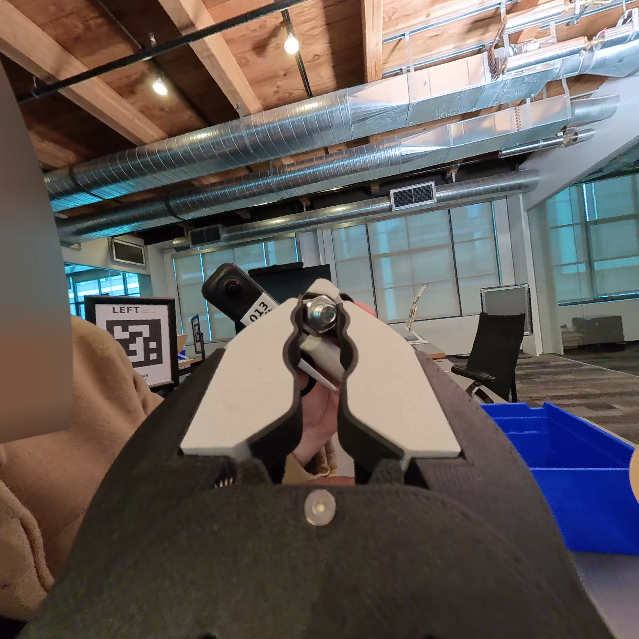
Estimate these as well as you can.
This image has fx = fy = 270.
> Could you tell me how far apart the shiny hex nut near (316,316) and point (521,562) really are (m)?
Roughly 0.106 m in a straight line.
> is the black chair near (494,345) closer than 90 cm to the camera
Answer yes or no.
no
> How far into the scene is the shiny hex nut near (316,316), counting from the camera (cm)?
The shiny hex nut near (316,316) sits about 13.5 cm away.
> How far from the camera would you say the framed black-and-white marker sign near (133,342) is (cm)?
84.2 cm or so.
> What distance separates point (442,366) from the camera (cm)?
Its depth is about 163.7 cm.
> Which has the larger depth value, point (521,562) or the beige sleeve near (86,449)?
That's the beige sleeve near (86,449).
